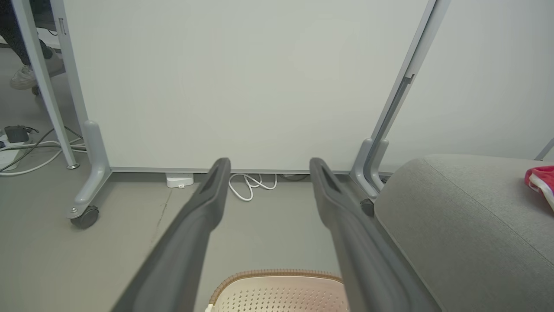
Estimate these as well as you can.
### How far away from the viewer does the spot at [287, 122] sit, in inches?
about 29 inches

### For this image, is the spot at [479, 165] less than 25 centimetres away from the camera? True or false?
false

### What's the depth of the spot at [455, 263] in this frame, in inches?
about 16 inches

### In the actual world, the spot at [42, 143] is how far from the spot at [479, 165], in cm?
about 153 centimetres

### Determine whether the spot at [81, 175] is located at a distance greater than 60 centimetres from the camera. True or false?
true

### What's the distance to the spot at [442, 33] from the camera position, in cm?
about 66 centimetres

